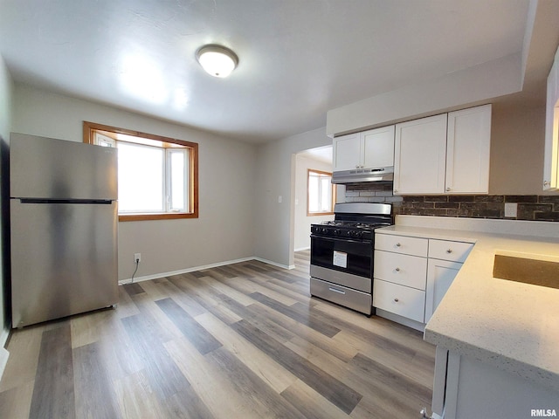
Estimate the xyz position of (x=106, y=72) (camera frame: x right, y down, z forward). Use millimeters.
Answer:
(-1586, -1257, 2055)

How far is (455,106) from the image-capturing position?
197cm

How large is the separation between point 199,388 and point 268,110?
2789 mm

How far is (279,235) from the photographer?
4117 millimetres

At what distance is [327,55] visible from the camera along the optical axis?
1.76 metres

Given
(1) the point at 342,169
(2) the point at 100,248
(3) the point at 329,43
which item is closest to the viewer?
(3) the point at 329,43

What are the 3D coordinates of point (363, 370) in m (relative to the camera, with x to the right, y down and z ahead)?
(0.59, 1.13, 1.57)

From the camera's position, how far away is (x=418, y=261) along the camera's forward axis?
2.02 metres

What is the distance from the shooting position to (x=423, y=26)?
1.47 m

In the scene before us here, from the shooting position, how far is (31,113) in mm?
2363

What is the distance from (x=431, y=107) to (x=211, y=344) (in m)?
2.85

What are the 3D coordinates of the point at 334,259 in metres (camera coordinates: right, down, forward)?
(0.62, 0.57, 2.55)

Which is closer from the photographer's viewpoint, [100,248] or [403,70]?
[403,70]

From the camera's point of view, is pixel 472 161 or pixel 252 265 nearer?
pixel 472 161

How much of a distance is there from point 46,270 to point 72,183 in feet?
2.68

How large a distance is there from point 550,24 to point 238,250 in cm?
428

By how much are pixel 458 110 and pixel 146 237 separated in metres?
3.98

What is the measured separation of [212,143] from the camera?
3.90 metres

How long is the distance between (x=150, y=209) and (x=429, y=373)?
3.75 metres

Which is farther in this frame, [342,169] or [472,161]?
[342,169]

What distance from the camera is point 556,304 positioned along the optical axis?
636mm

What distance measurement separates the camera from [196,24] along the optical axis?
1473 mm

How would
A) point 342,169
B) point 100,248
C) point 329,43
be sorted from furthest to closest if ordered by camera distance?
point 342,169 > point 100,248 > point 329,43
